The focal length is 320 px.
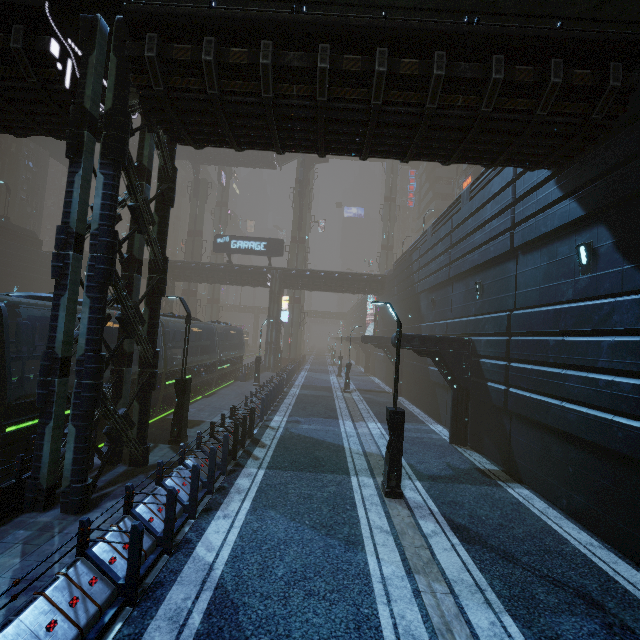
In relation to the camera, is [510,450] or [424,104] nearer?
[424,104]

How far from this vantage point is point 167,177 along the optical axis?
33.9 feet

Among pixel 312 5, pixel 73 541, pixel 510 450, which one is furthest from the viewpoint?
pixel 510 450

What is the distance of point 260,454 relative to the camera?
11.8 m

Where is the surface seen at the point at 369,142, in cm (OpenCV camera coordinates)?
(140, -503, 906)

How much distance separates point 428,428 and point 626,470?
33.7 ft

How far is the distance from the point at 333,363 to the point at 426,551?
47.8 meters

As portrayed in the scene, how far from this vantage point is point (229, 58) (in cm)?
750

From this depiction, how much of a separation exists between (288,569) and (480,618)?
3373 millimetres

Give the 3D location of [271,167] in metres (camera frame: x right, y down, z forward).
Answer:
(-6.84, -21.50, 45.12)

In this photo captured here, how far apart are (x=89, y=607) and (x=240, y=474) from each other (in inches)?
220

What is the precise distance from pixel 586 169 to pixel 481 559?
10.3 metres

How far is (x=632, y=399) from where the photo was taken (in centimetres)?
709

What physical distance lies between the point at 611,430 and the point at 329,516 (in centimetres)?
704

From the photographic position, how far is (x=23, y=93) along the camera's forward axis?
825 cm

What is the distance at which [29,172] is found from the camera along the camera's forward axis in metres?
44.5

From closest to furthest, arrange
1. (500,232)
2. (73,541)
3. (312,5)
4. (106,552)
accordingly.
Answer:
(106,552) → (73,541) → (312,5) → (500,232)

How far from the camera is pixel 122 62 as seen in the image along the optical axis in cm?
791

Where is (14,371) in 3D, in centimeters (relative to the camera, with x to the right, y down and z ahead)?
(-1031, 174, 1080)

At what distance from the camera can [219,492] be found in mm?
8836

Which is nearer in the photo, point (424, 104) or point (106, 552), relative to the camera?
point (106, 552)

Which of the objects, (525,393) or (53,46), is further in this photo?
(525,393)

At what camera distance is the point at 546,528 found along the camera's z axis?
8203mm
